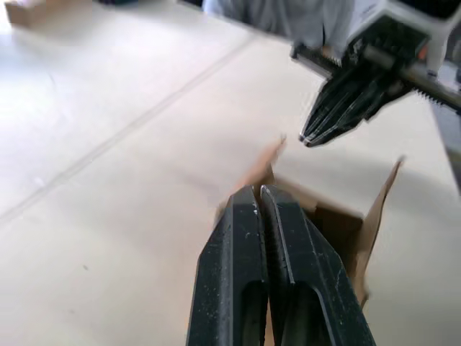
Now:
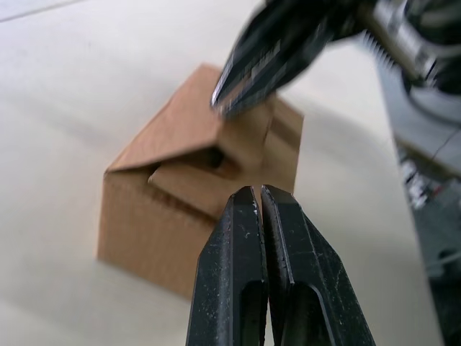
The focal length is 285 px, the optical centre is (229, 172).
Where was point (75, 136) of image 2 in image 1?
[167, 227]
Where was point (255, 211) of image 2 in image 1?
on the gripper
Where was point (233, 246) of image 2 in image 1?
on the gripper
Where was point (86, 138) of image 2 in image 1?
[175, 227]
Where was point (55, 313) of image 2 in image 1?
out of view
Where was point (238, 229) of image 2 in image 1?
on the gripper
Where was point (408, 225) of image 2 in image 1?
out of view
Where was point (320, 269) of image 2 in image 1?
on the gripper
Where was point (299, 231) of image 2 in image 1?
on the gripper
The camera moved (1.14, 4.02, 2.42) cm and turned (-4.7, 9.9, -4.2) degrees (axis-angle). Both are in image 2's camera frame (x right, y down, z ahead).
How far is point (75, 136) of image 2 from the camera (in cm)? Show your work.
Same point in image 1: (167, 227)
Lens distortion: small
Corrected for the turn = (167, 227) rotated by (4.7, -9.9, 4.2) degrees = (111, 199)
Parallax in y = 199 - 136 = 63 px
Pixels from centre = 199 - 172 = 27 px
Depth = (focal length * move down - pixels from centre * move ahead) / parallax = (285 * 4.02 - 27 * 2.42) / 63 = (1145.7 - 65.34) / 63 = 1080.36 / 63 = 17.1 cm
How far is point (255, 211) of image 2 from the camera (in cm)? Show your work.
Same point in image 1: it moves with the camera, so can't triangulate
Depth: about 7.4 cm
